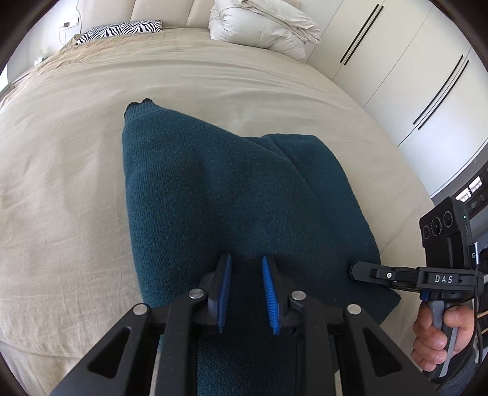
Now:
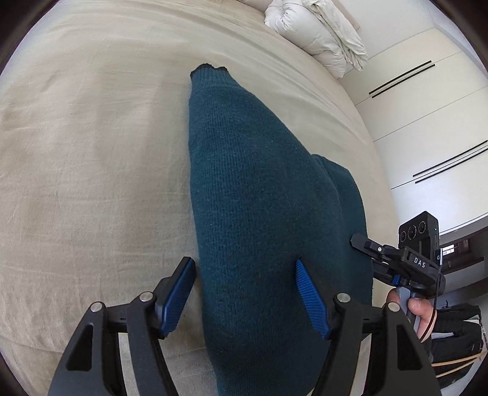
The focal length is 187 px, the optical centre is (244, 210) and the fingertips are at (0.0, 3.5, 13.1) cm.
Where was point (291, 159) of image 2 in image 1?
[206, 152]
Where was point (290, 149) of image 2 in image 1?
[206, 142]
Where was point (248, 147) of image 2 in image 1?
[154, 159]
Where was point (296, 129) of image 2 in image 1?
[247, 120]
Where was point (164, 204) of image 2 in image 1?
[115, 228]
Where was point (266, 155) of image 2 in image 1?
[172, 160]
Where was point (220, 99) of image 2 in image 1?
[137, 129]
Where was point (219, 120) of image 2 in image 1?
[133, 147]
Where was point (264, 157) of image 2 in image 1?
[170, 162]
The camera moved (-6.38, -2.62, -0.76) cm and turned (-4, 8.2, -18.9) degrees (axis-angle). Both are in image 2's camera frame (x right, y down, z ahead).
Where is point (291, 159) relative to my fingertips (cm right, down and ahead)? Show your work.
Same point in image 1: (206, 152)
Lens distortion: small
With the camera's turn undone = (206, 152) rotated by (4, -8.2, 18.9) degrees = (201, 121)
Disparity in x = 201 - 291 = -90 px
Pixels from centre = 201 - 244 = -43 px
Depth = (focal length · move right - pixels from centre · move ahead) / disparity = (187 · (-6.38) - (-43) · (-0.76)) / (-90) = (-1193.06 - 32.68) / (-90) = -1225.74 / (-90) = 13.6 cm
Right of the camera ≈ 3.5 cm
Down from the camera ≈ -3.9 cm
Offset = (right, down, depth) - fingertips = (3.5, -3.9, 13.6) - (0.0, 3.5, 13.1) = (3.5, -7.4, 0.5) cm
Between the fingers? no
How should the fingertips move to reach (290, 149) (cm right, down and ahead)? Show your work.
Same point in image 1: (206, 142)
Lens distortion: small
With the camera's turn undone = (206, 142) rotated by (4, -8.2, 18.9) degrees = (204, 111)
Disparity in x = 204 - 290 = -86 px
Pixels from centre = 204 - 244 = -40 px
Depth = (focal length · move right - pixels from centre · move ahead) / disparity = (187 · (-6.38) - (-40) · (-0.76)) / (-86) = (-1193.06 - 30.4) / (-86) = -1223.46 / (-86) = 14.2 cm
Right of the camera ≈ 3.7 cm
Down from the camera ≈ -4.9 cm
Offset = (right, down, depth) - fingertips = (3.7, -4.9, 14.2) - (0.0, 3.5, 13.1) = (3.7, -8.4, 1.1) cm
Between the fingers? no
